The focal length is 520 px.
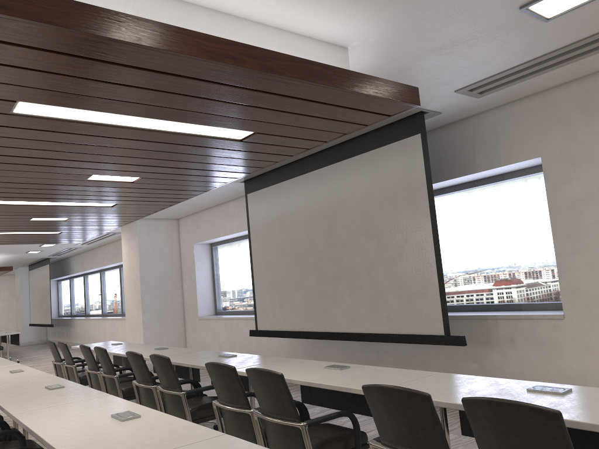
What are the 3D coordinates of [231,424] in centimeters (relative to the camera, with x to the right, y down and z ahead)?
(-45, 132, 342)

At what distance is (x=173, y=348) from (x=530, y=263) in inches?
158

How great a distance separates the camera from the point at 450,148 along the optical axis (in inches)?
216

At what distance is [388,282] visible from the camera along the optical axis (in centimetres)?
533

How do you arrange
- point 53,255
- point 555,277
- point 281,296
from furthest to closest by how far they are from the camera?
point 53,255 → point 281,296 → point 555,277

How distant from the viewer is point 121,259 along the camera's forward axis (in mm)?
13292

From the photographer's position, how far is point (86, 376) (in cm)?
649

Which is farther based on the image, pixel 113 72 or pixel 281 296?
pixel 281 296

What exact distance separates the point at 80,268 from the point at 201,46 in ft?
50.4

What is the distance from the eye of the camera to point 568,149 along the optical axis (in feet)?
14.9

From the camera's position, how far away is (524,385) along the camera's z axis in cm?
263

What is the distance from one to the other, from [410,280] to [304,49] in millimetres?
2706

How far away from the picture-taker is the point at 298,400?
6268 mm

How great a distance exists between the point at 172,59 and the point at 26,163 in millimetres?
2121

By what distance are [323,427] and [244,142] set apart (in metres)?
2.05

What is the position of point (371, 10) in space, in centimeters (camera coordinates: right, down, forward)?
(42, -124, 301)

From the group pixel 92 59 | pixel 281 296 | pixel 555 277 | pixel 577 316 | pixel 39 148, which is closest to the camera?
pixel 92 59

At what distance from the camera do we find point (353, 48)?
3490 millimetres

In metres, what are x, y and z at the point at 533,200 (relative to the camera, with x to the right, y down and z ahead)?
(2.35, -0.24, 5.22)

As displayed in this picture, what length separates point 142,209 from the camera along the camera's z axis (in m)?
6.37

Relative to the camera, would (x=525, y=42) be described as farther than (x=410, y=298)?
No

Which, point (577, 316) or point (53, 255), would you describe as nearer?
point (577, 316)

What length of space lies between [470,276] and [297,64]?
12.7 feet
